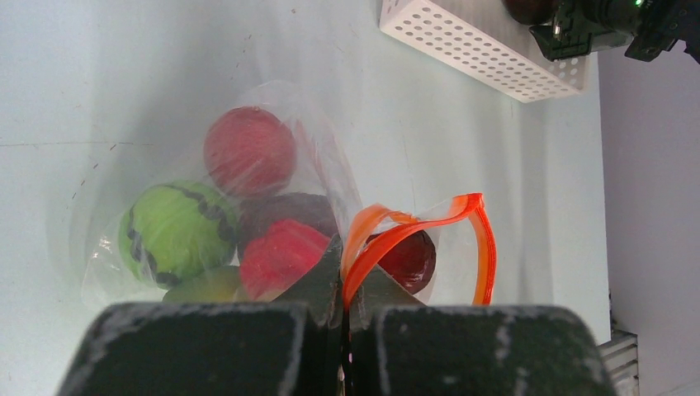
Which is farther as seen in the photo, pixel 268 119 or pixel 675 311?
pixel 675 311

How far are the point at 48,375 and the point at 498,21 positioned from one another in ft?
2.078

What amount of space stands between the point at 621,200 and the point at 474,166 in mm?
408

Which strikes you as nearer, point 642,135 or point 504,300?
point 504,300

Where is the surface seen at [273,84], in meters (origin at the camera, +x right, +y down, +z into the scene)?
(-0.078, -0.112, 0.347)

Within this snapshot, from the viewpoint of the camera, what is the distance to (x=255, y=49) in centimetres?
34.0

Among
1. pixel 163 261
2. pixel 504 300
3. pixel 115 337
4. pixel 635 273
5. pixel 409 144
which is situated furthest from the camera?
pixel 635 273

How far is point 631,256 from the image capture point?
2.188 feet

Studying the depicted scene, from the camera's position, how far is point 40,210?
0.259m

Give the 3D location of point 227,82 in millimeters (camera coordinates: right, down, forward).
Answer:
(-116, -107, 326)

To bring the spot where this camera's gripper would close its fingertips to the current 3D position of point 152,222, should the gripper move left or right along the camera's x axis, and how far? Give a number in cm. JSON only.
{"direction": "left", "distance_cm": 14.2}

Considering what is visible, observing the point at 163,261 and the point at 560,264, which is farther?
the point at 560,264

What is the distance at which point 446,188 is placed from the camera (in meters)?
0.452

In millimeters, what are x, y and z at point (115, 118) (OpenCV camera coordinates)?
(-191, -64, 283)

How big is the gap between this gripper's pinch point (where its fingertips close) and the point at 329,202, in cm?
21.6

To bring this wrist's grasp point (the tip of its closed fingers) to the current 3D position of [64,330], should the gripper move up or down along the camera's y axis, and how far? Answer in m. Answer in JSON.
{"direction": "down", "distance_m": 0.080}

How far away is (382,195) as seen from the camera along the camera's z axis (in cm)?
40.4

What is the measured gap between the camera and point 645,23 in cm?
32.4

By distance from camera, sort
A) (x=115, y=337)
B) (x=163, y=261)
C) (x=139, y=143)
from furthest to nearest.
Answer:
1. (x=139, y=143)
2. (x=163, y=261)
3. (x=115, y=337)

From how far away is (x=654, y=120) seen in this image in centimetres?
62.6

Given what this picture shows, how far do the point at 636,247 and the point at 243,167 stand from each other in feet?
2.391

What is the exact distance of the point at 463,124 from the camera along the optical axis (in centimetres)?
47.0

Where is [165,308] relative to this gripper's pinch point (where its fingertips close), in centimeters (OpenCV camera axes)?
(-1.7, -0.8, -11.5)

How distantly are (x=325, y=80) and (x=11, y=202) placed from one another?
0.279 metres

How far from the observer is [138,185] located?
289 millimetres

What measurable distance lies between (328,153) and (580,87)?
0.348 metres

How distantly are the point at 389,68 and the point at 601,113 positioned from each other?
53.3 cm
